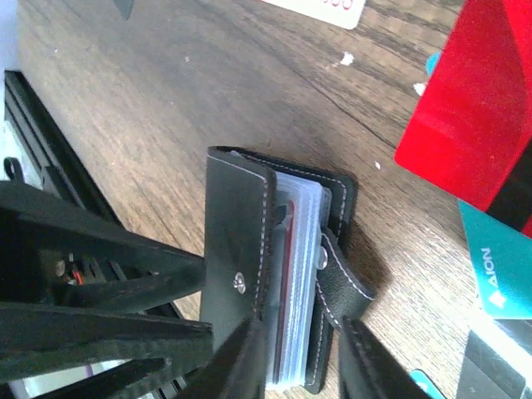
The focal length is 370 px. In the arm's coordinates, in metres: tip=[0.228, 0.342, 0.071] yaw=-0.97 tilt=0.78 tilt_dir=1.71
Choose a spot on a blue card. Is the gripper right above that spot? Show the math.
Blue card: pixel (529, 278)
Where the gripper would land: (402, 286)
Gap right in the picture ~ 0.041 m
Gap up in the picture ~ 0.013 m
Picture right, in the arm's axes = (cos(yaw), sin(yaw)) = (cos(-0.97), sin(-0.97)) = (0.565, -0.825)
Picture up, in the arm's axes = (-sin(yaw), cos(yaw)) = (0.825, 0.565)
Move = gap right * picture right + gap up * picture up = 0.041 * (0.565, -0.825) + 0.013 * (0.825, 0.565) = (0.034, -0.026) m
New position = tip + move = (0.228, 0.342) + (0.034, -0.026) = (0.262, 0.316) m
Length of the move = sqrt(0.034**2 + (-0.026)**2) = 0.043 m
Lined up (within 0.02 m)? 0.043 >= 0.02, so no
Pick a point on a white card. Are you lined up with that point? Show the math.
White card: pixel (332, 3)
Where the gripper would land: (402, 286)
Gap right in the picture ~ -0.031 m
Gap up in the picture ~ 0.107 m
Picture right, in the arm's axes = (cos(yaw), sin(yaw)) = (cos(-0.97), sin(-0.97)) = (0.565, -0.825)
Picture up, in the arm's axes = (-sin(yaw), cos(yaw)) = (0.825, 0.565)
Move = gap right * picture right + gap up * picture up = -0.031 * (0.565, -0.825) + 0.107 * (0.825, 0.565) = (0.071, 0.086) m
New position = tip + move = (0.228, 0.342) + (0.071, 0.086) = (0.299, 0.428) m
Length of the move = sqrt(0.071**2 + 0.086**2) = 0.112 m
Lined up (within 0.02 m)? 0.112 >= 0.02, so no
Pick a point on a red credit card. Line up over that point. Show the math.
Red credit card: pixel (500, 133)
Where the gripper would land: (402, 286)
Gap right in the picture ~ 0.031 m
Gap up in the picture ~ 0.055 m
Picture right, in the arm's axes = (cos(yaw), sin(yaw)) = (cos(-0.97), sin(-0.97)) = (0.565, -0.825)
Picture up, in the arm's axes = (-sin(yaw), cos(yaw)) = (0.825, 0.565)
Move = gap right * picture right + gap up * picture up = 0.031 * (0.565, -0.825) + 0.055 * (0.825, 0.565) = (0.063, 0.006) m
New position = tip + move = (0.228, 0.342) + (0.063, 0.006) = (0.291, 0.348) m
Length of the move = sqrt(0.063**2 + 0.006**2) = 0.063 m
Already lined up (within 0.02 m)? 0.063 >= 0.02, so no
